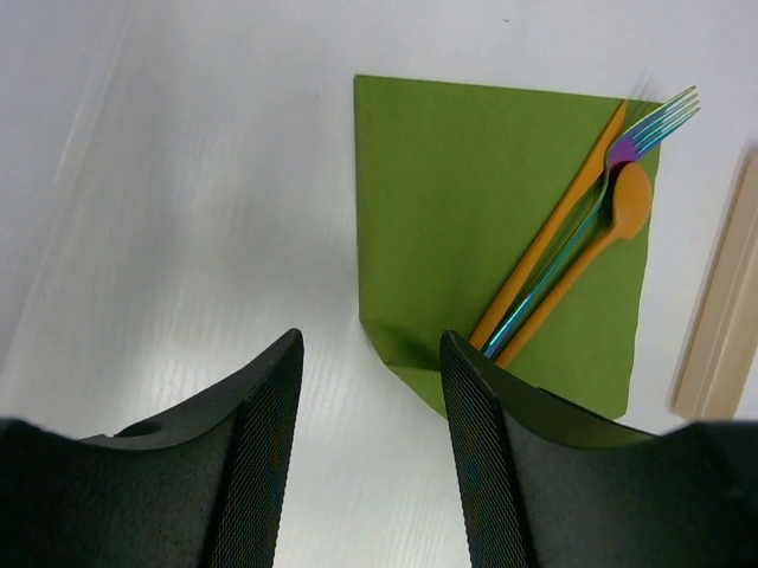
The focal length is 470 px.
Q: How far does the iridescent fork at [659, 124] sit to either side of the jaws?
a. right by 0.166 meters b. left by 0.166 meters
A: a.
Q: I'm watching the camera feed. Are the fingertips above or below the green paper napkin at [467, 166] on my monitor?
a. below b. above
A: a.
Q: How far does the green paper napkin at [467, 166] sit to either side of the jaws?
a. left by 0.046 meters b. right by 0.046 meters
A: b.
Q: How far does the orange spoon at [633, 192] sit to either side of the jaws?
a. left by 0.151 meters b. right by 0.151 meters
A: b.
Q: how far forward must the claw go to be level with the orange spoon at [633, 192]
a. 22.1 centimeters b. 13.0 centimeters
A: b.
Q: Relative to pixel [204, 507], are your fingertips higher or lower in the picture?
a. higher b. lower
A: a.
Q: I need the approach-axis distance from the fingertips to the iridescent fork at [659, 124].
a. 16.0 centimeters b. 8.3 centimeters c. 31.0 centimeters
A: a.
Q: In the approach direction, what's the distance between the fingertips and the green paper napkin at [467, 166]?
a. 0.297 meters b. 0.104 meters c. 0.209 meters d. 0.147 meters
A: b.
